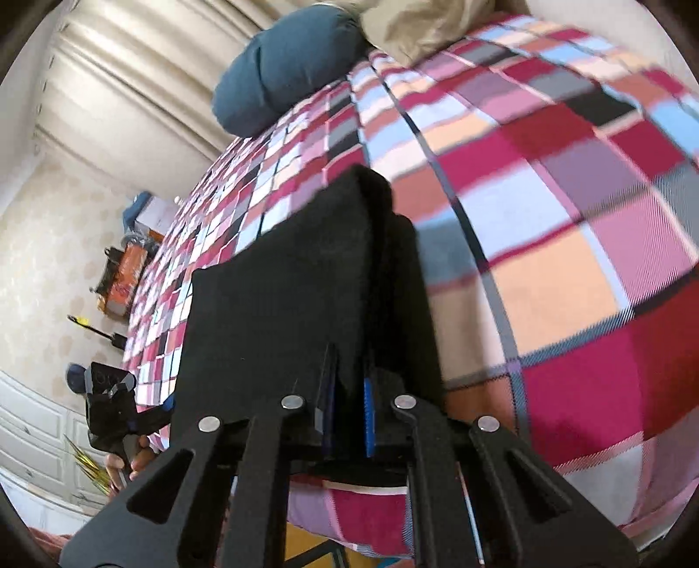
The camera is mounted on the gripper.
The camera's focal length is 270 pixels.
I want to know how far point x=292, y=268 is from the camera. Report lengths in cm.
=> About 21.5 centimeters from the camera.
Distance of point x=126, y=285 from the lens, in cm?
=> 135.8 centimeters.
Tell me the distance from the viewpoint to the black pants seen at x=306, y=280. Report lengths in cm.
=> I'd estimate 20.1 centimeters.
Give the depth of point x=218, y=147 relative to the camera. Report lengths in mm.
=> Roughly 1280 millimeters from the viewpoint.
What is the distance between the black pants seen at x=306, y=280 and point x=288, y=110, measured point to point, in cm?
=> Around 74.0 centimeters, point to point.
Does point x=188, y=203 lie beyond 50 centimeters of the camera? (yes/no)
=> yes
